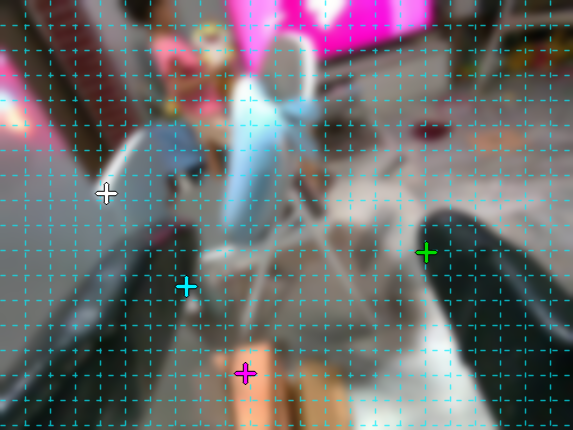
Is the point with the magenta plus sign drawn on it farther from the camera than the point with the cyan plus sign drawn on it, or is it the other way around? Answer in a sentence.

Farther: the point with the magenta plus sign drawn on it

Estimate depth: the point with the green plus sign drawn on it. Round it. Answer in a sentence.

It's roughly 10 cm from the lens.

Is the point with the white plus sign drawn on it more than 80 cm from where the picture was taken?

No.

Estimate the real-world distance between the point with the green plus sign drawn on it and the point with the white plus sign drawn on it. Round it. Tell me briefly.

Approximately 65 cm.

